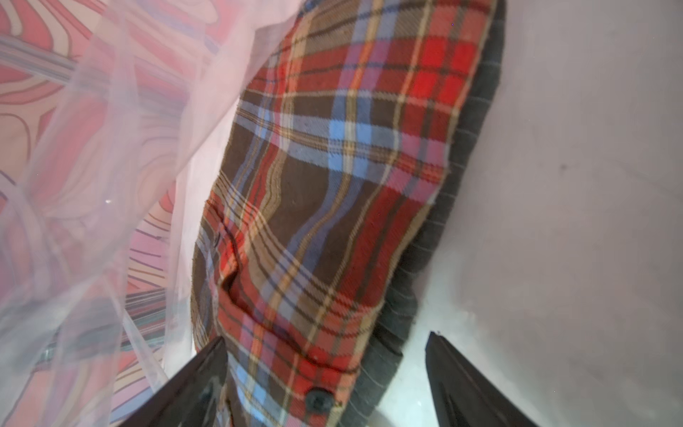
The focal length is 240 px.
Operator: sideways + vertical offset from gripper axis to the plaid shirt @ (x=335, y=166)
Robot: Right by 0.001 m, then up by 0.056 m
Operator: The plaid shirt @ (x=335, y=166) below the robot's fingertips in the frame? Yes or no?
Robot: No
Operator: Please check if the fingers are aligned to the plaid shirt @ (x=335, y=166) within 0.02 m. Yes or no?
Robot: No
